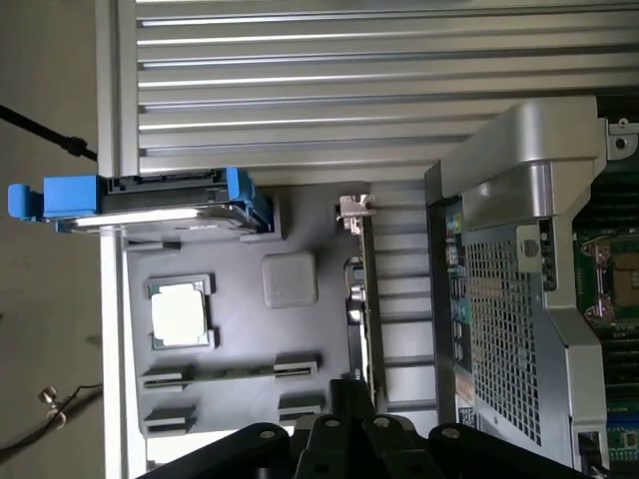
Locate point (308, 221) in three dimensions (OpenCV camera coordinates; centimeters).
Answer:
(-0.9, -2.0, 34.8)

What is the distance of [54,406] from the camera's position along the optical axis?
52.4 centimetres

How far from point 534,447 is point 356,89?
305mm

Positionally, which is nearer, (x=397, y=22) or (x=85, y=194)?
(x=85, y=194)

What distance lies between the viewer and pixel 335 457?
8.6 cm

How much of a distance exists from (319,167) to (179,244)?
14.2cm

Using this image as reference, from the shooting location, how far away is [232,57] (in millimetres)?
360

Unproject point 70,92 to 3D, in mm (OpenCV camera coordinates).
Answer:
(-802, -491, 1255)

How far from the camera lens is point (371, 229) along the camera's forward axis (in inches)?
13.75

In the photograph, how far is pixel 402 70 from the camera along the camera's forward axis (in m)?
0.361

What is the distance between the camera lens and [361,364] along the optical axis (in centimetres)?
26.8

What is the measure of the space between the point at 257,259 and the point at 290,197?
0.206 feet

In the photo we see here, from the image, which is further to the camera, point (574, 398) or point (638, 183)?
point (638, 183)

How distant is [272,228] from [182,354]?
138 mm

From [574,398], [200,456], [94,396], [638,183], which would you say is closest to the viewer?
[200,456]

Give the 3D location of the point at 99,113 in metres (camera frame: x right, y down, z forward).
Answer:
(-0.200, -0.120, 0.355)

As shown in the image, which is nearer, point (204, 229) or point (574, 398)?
point (574, 398)

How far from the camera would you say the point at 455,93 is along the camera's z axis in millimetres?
361

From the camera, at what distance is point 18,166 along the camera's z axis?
123.2 centimetres

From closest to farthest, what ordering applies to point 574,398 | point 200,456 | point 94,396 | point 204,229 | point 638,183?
point 200,456
point 574,398
point 204,229
point 638,183
point 94,396

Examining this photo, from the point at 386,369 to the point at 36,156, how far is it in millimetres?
1356

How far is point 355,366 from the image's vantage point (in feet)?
0.882

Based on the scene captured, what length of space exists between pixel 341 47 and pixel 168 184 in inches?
9.55
